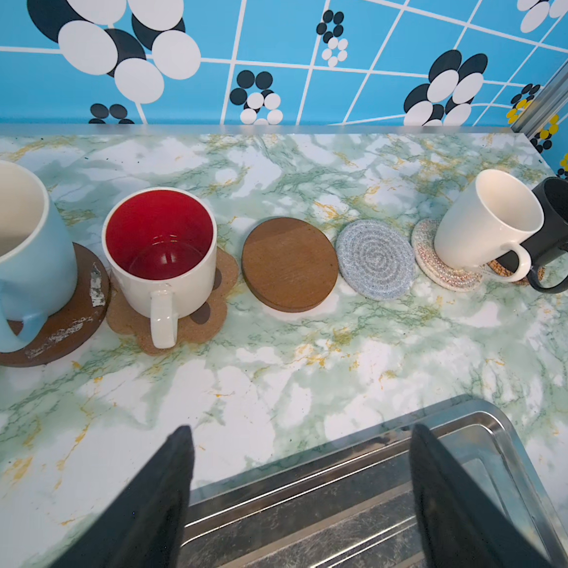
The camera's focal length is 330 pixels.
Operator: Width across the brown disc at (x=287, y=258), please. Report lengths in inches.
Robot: 4.3
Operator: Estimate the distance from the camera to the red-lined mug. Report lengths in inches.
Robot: 12.4
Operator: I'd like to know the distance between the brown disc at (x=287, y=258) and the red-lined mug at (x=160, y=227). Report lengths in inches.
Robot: 5.4
